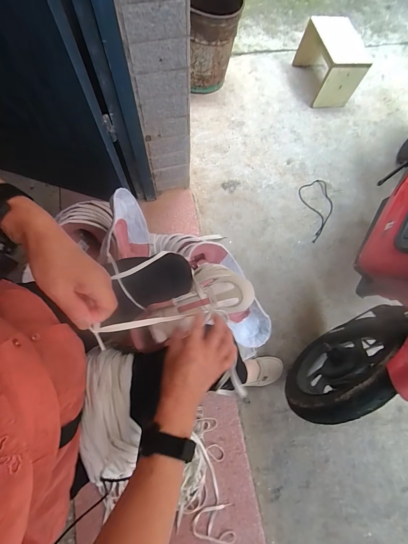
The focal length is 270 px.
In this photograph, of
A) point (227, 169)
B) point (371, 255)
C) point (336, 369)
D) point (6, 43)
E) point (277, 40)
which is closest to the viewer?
point (6, 43)

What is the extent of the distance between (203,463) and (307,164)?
1231mm

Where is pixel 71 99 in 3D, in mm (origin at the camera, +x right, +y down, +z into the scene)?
(-324, -423, 668)

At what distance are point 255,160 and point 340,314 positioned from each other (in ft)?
2.378

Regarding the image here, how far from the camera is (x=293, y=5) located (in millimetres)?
1792

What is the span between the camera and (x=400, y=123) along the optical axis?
155.9 cm

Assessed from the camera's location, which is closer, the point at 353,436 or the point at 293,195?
the point at 353,436

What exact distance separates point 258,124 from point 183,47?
0.751 metres

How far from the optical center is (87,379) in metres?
0.413

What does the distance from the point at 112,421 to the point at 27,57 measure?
750mm

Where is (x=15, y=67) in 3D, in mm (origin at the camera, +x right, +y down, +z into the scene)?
(-422, -458, 611)

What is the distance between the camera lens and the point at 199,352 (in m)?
0.371

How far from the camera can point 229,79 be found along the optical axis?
131.8 centimetres

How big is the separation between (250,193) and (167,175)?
0.358 m

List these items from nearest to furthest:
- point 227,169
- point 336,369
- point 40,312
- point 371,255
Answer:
point 40,312 < point 336,369 < point 371,255 < point 227,169

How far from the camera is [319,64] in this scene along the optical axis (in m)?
1.502

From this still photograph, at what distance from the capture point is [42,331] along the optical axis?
383 millimetres

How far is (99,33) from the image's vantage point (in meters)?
0.507

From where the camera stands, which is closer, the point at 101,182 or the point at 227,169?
the point at 101,182

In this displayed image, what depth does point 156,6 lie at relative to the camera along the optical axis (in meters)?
0.507

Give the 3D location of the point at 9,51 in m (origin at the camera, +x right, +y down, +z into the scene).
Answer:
(-0.417, -0.472, 0.583)

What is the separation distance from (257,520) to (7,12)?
4.347ft

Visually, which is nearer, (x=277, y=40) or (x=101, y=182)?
(x=101, y=182)
